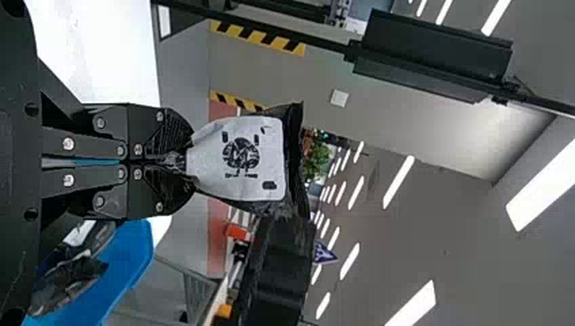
Does the surface at 285,95 lie beyond 6.1 m of the camera? Format: JSON
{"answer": false}
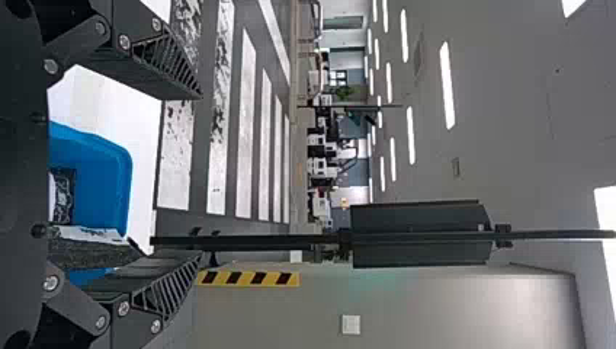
Does the surface at 193,205 lie beyond 1 m of the camera? Format: JSON
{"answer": true}
